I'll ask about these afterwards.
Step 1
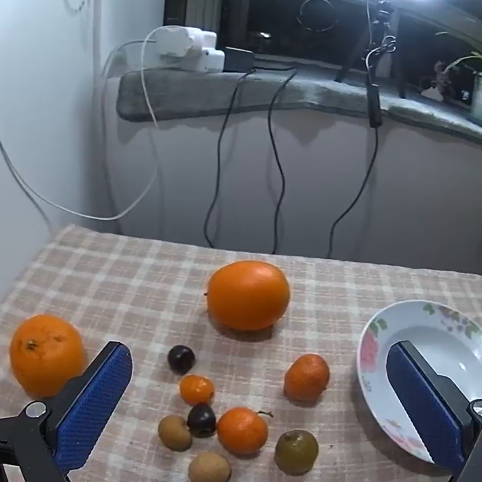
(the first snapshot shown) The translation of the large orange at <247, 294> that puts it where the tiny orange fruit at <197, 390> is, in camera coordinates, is 3.8 cm to the left, 7.2 cm down and 4.0 cm back.
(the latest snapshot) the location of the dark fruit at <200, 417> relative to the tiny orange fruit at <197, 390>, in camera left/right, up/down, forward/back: 0.5 cm to the right, 1.3 cm down and 1.9 cm back
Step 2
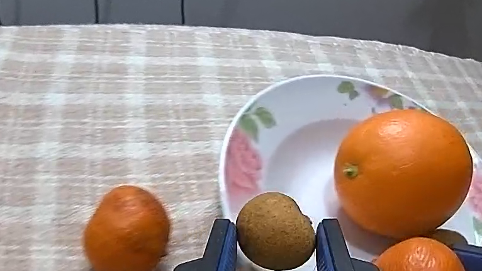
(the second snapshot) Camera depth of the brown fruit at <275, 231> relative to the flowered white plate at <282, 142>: closer.
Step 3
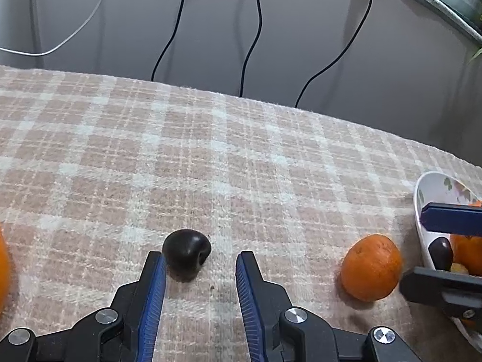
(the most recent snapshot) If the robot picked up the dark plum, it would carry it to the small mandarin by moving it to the right in the frame.
